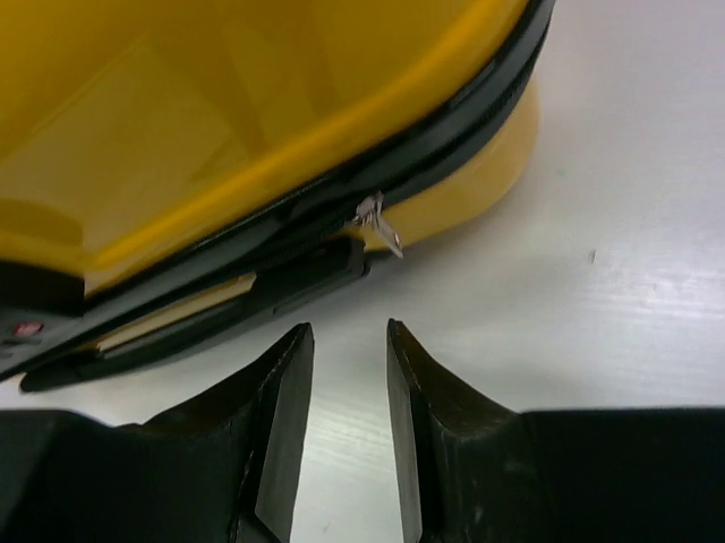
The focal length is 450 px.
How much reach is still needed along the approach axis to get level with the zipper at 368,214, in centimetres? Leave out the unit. 3.2
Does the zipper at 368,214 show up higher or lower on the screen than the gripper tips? higher
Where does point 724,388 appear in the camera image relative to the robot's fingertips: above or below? below
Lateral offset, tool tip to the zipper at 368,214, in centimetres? right by 0.5
